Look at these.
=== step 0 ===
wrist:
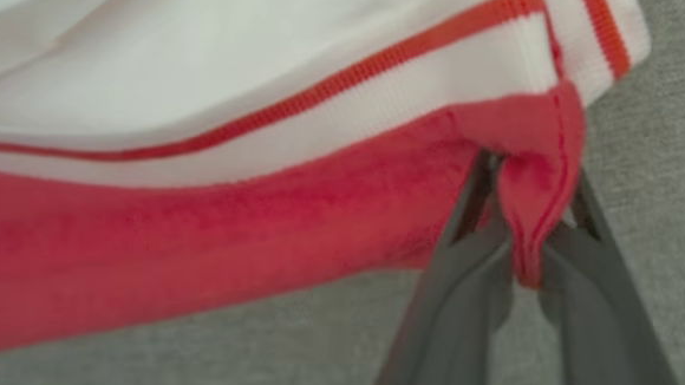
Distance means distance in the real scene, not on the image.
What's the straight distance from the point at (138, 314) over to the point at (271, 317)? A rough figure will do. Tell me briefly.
They're about 3 centimeters apart.
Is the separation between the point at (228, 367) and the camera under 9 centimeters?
no
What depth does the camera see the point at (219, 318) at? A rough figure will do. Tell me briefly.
About 14 centimeters from the camera.
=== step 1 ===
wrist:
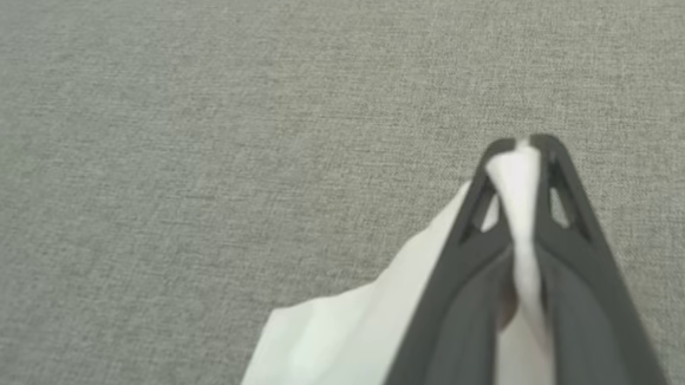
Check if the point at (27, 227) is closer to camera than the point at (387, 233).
no
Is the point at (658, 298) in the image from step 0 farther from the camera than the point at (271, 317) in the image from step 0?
no
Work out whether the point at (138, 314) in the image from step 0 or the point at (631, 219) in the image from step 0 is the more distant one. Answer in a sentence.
The farther one is the point at (138, 314) in the image from step 0.
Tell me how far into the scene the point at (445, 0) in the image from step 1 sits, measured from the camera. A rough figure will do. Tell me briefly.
24 centimeters.
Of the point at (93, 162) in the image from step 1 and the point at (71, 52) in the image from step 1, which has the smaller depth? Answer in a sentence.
The point at (93, 162) in the image from step 1 is nearer.
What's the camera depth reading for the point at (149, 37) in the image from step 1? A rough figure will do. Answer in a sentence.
The point at (149, 37) in the image from step 1 sits about 28 centimeters away.
